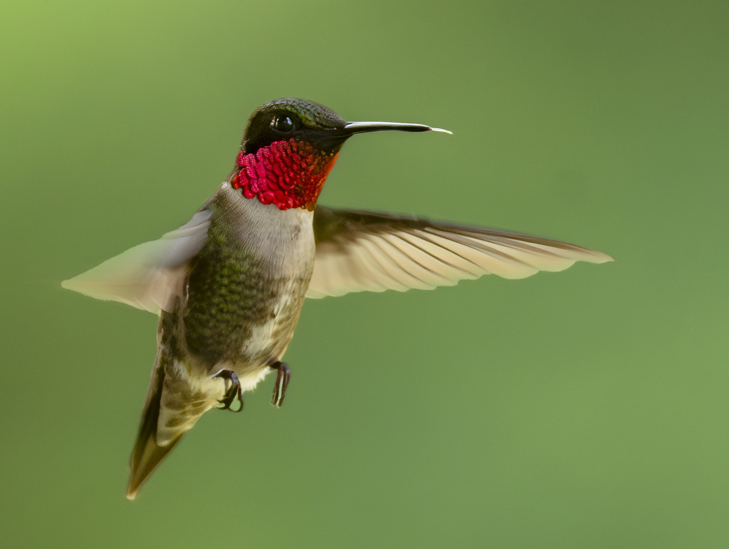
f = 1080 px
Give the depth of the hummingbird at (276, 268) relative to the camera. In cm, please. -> Its depth is about 16.2cm.
